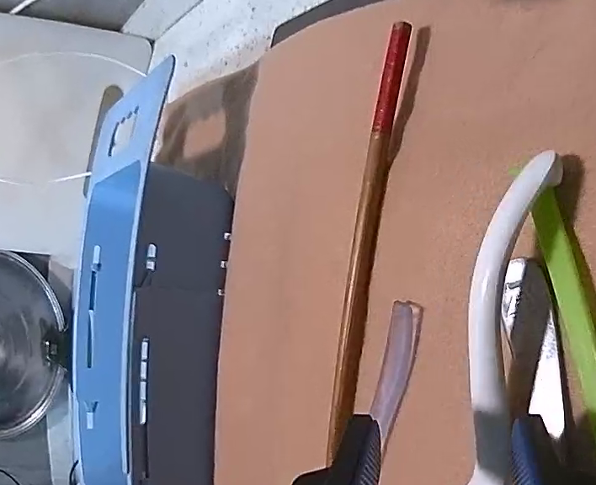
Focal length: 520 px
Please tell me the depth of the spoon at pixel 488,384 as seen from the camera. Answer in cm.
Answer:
12.6 cm
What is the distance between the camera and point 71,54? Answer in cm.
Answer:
58.0 cm
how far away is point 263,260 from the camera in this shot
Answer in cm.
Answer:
27.1 cm
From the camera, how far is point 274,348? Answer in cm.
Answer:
25.2 cm
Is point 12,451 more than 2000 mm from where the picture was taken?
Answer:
No
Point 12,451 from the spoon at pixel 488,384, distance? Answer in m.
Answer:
0.936 m
